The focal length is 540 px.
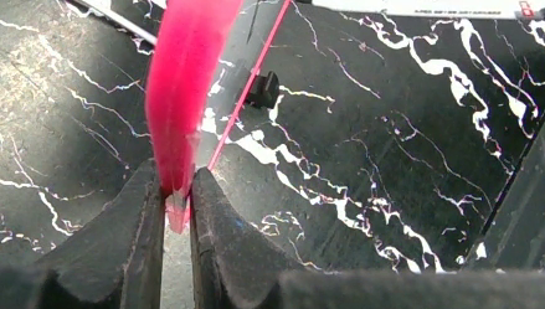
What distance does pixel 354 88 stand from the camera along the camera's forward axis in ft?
1.28

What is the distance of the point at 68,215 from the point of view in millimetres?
290

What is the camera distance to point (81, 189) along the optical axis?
0.967 feet

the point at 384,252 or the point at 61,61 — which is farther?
the point at 384,252

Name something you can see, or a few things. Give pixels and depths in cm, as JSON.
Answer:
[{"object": "marker", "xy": [425, 4], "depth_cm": 21.6}]

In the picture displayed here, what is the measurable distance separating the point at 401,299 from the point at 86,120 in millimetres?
288

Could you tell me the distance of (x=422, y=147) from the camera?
0.41 m

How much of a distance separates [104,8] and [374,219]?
230mm

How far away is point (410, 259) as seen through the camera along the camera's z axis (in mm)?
403

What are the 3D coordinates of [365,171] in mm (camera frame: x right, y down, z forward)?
(62, 11, 389)

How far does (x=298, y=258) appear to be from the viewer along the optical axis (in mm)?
361

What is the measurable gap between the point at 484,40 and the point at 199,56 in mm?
414

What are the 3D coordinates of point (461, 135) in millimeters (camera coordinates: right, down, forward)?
(140, -15, 434)

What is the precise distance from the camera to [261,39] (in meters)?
0.34

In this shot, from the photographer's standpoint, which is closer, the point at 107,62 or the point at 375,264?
the point at 107,62

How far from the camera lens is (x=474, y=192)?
0.44 meters

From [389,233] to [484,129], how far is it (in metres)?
0.12

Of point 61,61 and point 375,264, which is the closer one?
point 61,61
